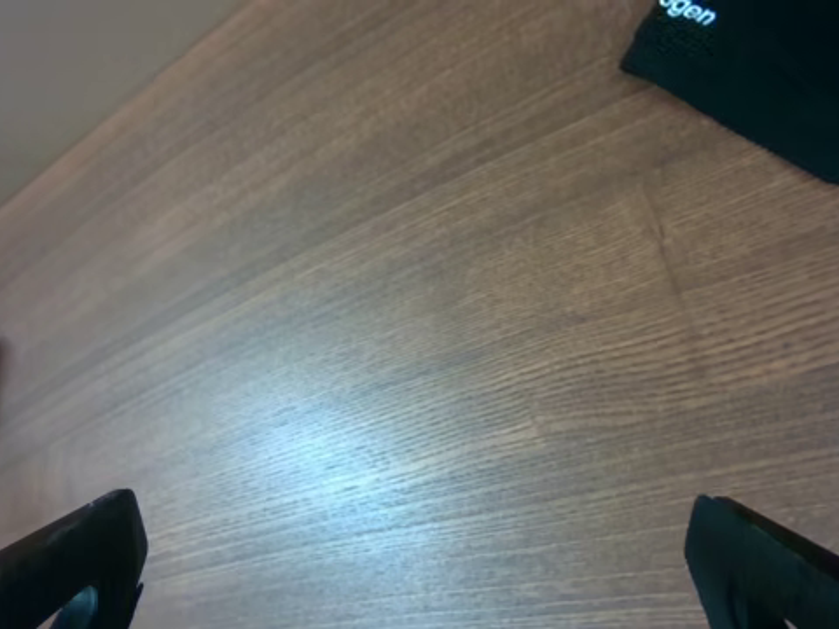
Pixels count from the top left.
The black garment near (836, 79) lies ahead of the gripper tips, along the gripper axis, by 16.5cm.
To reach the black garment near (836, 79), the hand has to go right.
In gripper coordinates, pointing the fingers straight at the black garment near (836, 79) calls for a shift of 15.7cm to the right and 6.3cm up.
